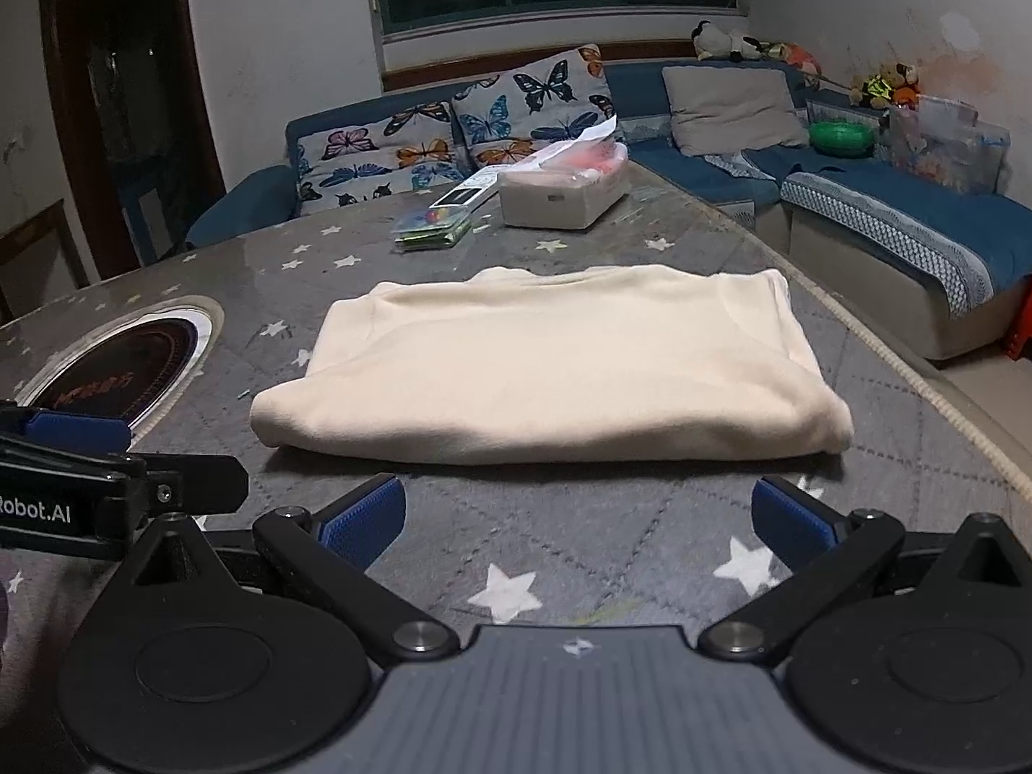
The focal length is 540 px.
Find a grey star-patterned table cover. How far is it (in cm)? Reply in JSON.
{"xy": [571, 545], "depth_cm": 19.7}
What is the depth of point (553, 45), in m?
2.369
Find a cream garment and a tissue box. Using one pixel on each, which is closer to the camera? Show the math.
Cream garment: at (604, 362), depth ≈ 25.8 cm
Tissue box: at (579, 183), depth ≈ 44.7 cm
Depths: 25.8 < 44.7
Answer: cream garment
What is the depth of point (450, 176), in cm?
178.2
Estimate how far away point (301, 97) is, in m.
1.846
